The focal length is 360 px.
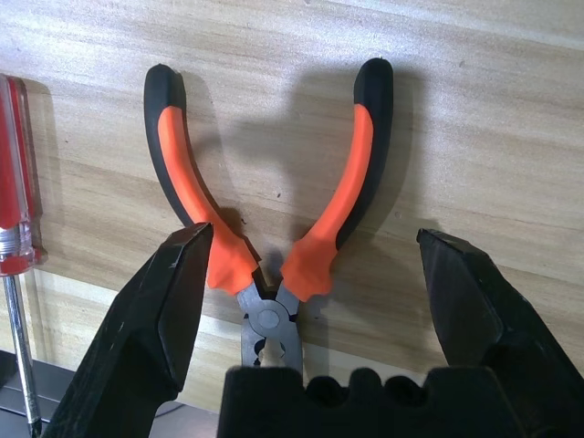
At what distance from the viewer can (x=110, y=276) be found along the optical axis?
17.5 cm

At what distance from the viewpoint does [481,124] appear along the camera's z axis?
0.437 feet

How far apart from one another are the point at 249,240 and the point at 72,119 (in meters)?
0.092

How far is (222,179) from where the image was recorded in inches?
5.99

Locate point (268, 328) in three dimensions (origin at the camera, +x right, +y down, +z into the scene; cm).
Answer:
(-0.8, 4.4, 14.7)

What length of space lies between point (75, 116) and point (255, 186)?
0.084 m

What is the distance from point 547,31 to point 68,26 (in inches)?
6.92

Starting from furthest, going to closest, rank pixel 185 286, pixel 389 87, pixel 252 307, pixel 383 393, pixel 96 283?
pixel 96 283 → pixel 252 307 → pixel 389 87 → pixel 185 286 → pixel 383 393

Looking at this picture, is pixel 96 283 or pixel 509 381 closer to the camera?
pixel 509 381

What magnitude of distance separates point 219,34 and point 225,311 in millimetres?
118

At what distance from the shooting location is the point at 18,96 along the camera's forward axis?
15.0cm

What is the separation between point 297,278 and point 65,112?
0.122 metres

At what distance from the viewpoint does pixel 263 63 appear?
137mm

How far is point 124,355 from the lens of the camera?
0.071 m

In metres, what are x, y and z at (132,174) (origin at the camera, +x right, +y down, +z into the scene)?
(-0.068, -0.020, 0.159)

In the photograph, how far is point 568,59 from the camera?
0.406ft

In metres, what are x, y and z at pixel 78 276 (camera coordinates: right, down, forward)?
(-0.104, 0.027, 0.178)

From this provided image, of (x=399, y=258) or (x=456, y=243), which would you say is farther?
(x=399, y=258)

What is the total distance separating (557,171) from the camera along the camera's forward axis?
133mm

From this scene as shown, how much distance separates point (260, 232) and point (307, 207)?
0.075 ft

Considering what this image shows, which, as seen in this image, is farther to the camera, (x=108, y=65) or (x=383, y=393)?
(x=108, y=65)

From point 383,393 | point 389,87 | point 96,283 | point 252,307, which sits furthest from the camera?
point 96,283

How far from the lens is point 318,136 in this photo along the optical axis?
141mm
